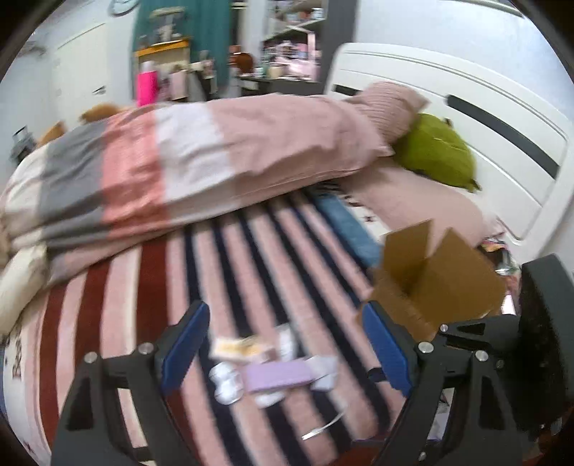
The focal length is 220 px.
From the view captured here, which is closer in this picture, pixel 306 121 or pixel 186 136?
pixel 186 136

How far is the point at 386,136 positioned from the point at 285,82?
976 mm

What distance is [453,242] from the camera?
28.0 centimetres

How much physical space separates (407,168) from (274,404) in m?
0.778

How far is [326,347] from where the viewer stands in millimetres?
317

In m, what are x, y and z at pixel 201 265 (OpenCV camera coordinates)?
(-0.170, 0.047, 0.418)

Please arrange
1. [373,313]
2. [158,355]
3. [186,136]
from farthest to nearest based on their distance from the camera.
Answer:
[186,136], [373,313], [158,355]

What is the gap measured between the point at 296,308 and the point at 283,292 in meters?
0.037

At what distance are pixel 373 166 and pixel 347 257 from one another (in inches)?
13.93

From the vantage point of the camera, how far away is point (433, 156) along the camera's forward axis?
550 millimetres

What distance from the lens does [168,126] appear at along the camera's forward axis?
451 millimetres

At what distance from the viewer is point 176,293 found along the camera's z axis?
14.23 inches

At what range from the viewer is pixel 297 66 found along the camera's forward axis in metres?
1.226

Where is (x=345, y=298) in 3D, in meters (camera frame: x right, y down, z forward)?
(0.111, 0.104, 0.388)

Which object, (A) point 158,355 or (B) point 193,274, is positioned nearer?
(A) point 158,355

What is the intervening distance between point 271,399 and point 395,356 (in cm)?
24.2

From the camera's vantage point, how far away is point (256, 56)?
202.0 cm

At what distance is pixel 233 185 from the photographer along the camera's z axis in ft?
1.570

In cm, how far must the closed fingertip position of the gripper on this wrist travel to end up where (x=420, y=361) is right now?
8.5

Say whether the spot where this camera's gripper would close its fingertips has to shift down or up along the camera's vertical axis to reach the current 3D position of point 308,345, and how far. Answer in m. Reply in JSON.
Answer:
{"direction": "down", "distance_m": 0.128}

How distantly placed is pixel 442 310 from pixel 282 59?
1776mm

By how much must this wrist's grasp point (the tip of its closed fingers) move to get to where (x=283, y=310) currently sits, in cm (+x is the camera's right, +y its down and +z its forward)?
(-0.4, 8.2, 23.0)

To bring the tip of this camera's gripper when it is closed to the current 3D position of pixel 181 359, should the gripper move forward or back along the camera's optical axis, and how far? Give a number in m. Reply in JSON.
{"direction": "back", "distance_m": 0.055}

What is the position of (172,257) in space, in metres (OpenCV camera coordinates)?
(-0.239, 0.034, 0.423)

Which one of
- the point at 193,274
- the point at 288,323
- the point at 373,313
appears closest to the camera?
the point at 373,313

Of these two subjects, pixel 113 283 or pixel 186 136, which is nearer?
pixel 113 283

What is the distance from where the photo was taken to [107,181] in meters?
0.356
